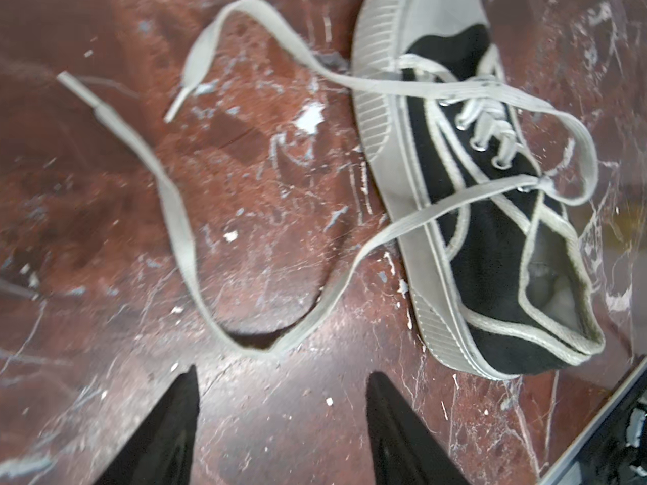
**Question:** Which of the sole near (383, 128) or the shoe near (501, 286) leaves more empty space between itself and the top of the image?
**Answer:** The shoe.

**Question:** If the robot finishes with the sole near (383, 128) and moves on to the shoe near (501, 286), is its sideways motion in the image to the left or right?
**Answer:** Right.

**Question:** If a tape measure were stretched from the shoe near (501, 286) to the sole near (383, 128), which way would it unroll in the image, right or left?
**Answer:** Left.

